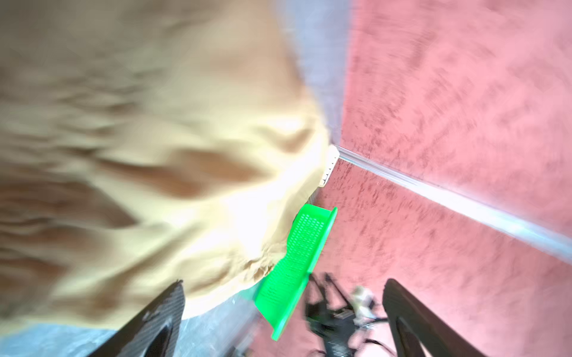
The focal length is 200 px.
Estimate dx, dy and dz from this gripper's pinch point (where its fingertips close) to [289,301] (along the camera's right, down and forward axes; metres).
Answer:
(0.015, 0.241, 0.412)

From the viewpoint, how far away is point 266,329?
79.3cm

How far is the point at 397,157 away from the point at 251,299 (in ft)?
2.12

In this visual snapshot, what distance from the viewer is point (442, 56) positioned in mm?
353

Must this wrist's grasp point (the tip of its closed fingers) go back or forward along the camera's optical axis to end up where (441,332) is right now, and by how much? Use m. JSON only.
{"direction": "back", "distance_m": 0.030}

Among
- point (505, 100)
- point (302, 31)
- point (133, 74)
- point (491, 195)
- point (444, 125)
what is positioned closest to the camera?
point (133, 74)

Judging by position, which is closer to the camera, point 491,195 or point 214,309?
point 214,309

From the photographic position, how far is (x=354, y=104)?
1.932ft

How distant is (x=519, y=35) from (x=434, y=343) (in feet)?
1.39

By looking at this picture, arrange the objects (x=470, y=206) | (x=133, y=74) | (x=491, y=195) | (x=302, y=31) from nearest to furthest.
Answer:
(x=133, y=74)
(x=302, y=31)
(x=491, y=195)
(x=470, y=206)

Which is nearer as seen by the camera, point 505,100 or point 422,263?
point 505,100

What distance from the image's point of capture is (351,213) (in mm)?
841

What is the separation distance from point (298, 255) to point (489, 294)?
0.69m

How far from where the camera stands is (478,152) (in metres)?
0.50

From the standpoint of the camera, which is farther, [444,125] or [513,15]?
[444,125]

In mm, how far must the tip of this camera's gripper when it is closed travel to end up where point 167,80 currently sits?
126

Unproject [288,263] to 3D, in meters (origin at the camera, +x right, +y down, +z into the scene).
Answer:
(0.012, 0.222, 0.555)

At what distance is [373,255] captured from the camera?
0.78 meters

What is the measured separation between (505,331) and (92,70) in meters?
1.10

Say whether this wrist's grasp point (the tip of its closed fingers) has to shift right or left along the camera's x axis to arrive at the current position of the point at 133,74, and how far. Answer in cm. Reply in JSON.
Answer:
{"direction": "left", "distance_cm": 7.6}

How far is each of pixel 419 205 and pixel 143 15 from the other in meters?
0.94

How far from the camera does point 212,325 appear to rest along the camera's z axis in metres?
0.35

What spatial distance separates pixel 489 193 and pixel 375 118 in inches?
17.05

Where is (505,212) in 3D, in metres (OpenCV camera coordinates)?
(0.747, 0.112, 0.676)

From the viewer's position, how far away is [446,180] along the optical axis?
689 mm

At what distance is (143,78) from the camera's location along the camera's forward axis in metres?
0.11

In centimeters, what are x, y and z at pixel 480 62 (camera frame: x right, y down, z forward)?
(32.6, -17.8, 33.1)
